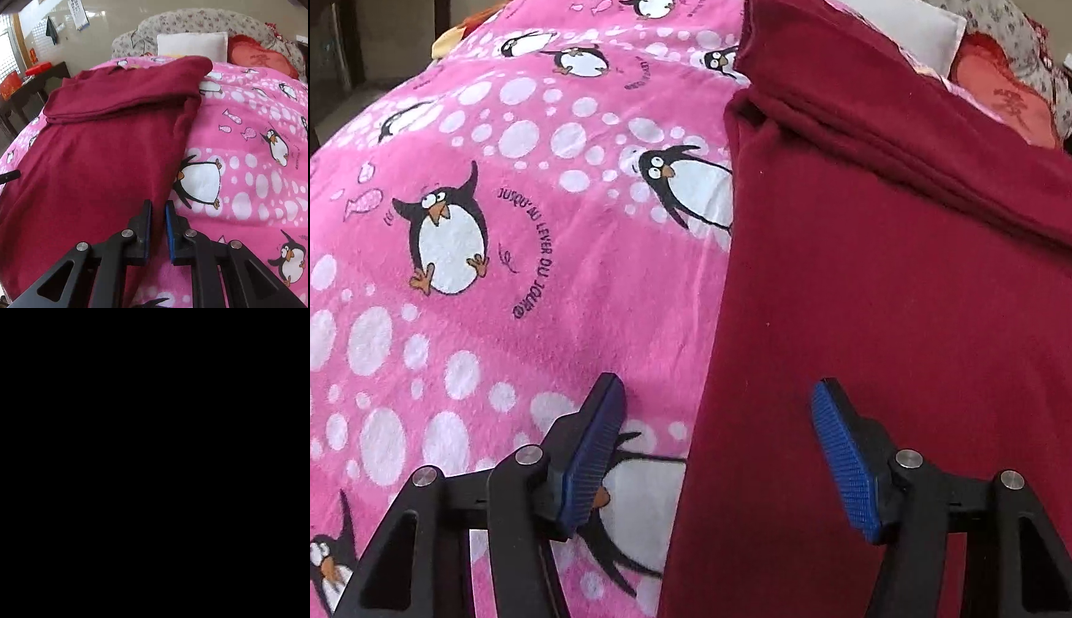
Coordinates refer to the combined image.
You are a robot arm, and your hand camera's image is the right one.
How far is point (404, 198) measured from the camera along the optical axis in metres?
0.116

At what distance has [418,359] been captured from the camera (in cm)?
9.9

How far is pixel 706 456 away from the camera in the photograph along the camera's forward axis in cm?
10.8

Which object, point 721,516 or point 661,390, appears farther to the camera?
point 661,390

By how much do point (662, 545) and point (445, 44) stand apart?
1.902ft

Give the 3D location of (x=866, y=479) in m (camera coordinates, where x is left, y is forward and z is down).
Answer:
(-0.038, 0.070, 0.038)

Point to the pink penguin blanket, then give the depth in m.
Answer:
(446, 261), 0.114 m

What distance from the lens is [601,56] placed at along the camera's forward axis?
0.192 metres

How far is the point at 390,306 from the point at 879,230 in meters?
0.209

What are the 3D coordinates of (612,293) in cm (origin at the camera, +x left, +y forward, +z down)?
(2.8, 13.1, -0.5)

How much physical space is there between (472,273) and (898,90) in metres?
0.289

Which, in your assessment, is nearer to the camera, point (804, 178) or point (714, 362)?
point (714, 362)

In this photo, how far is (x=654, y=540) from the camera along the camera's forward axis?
98 millimetres

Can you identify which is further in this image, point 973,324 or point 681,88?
point 681,88

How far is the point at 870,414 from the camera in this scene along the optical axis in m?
0.121

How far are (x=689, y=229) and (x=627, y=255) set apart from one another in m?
0.030

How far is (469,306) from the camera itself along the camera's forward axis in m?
0.112

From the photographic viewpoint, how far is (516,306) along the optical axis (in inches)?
4.64

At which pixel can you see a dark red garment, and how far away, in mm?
[905, 293], 150 mm
